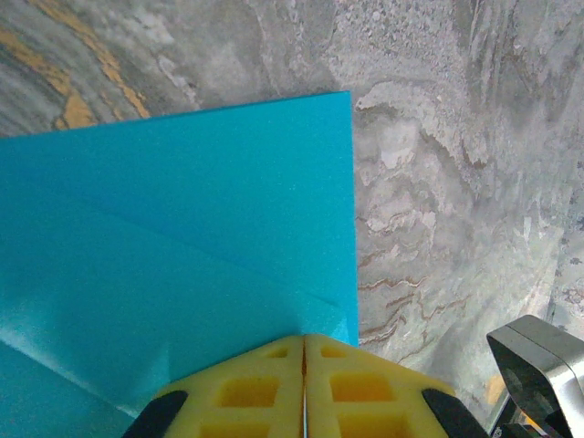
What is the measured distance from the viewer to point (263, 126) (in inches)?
2.85

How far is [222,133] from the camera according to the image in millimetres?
66

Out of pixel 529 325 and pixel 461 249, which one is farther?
pixel 461 249

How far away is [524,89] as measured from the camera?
21.0cm

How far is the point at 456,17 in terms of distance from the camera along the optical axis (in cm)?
12.9

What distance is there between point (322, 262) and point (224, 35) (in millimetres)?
57

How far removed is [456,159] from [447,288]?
0.065 m

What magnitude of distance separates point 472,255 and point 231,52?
17.7 centimetres

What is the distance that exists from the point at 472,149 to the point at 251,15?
0.133m

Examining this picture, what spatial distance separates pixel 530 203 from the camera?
281mm

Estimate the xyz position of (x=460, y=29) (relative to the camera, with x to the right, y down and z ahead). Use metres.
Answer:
(0.061, -0.071, 0.133)

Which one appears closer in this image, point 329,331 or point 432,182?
point 329,331

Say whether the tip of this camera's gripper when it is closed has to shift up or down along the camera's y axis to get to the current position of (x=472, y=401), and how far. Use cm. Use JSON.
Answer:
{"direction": "down", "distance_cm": 10.3}

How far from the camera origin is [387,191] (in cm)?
11.6

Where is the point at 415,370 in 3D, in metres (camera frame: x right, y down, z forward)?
(0.056, 0.070, 0.167)

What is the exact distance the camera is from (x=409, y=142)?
12.1 cm

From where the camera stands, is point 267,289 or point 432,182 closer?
point 267,289

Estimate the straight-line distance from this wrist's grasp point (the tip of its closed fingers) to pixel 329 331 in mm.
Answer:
11

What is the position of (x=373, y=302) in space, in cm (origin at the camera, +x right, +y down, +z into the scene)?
(2.7, 2.9, 12.4)

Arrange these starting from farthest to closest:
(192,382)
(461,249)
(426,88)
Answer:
1. (461,249)
2. (426,88)
3. (192,382)

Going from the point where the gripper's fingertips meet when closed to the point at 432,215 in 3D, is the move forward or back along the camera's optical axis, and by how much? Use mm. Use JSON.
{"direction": "forward", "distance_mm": 53}

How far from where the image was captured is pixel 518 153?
22.7 cm

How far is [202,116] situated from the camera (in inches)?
2.47

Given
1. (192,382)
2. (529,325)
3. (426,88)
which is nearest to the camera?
(192,382)

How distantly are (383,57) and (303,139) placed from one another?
0.134ft

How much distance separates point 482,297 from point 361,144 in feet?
0.581

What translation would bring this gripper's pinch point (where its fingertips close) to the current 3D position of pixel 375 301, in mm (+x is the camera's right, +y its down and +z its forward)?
(26, -7, 31)
